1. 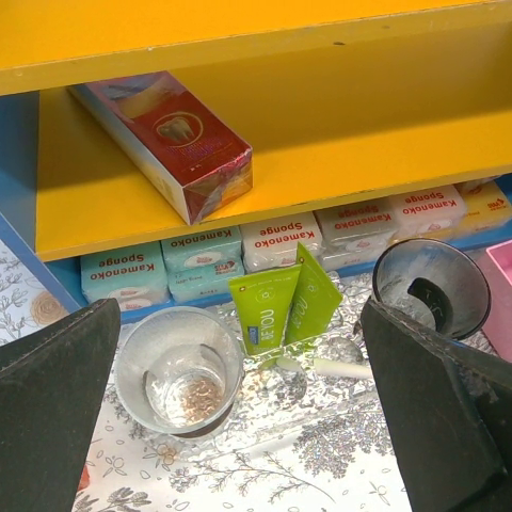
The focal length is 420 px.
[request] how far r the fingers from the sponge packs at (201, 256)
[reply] The fingertips are 22.5 cm from the sponge packs at (201, 256).
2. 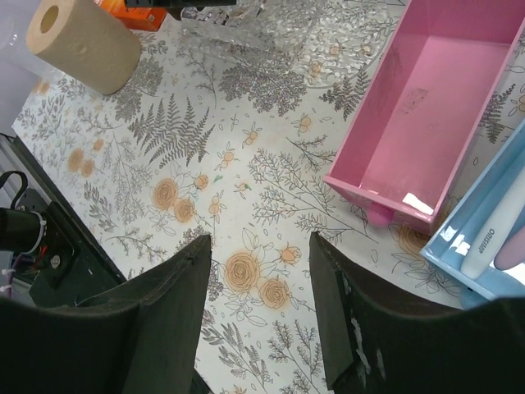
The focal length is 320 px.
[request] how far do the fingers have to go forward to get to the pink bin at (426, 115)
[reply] Roughly 14.8 cm ahead of the tips.
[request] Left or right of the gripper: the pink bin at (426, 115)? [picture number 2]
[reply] Easy: right.
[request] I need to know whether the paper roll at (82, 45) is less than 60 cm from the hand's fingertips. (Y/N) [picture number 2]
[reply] Y
